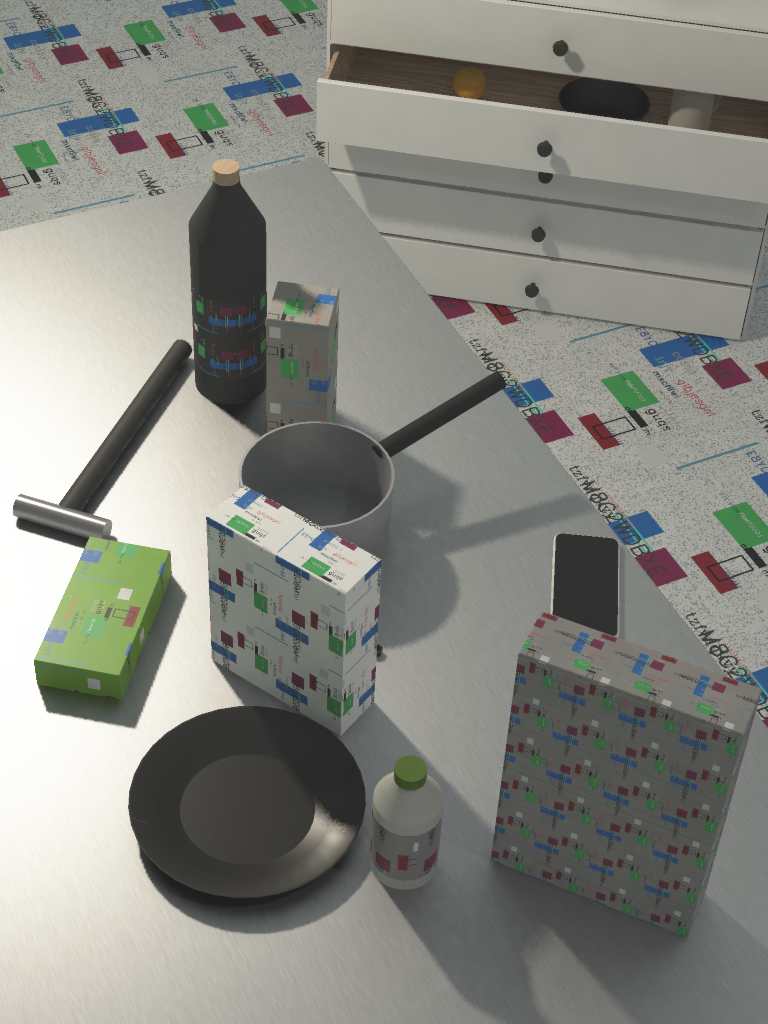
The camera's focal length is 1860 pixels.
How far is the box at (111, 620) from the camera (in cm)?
198.1
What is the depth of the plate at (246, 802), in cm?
179.7
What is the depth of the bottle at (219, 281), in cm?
213.3
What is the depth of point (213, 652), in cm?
194.0
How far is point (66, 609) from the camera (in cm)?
194.2
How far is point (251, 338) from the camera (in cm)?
218.2
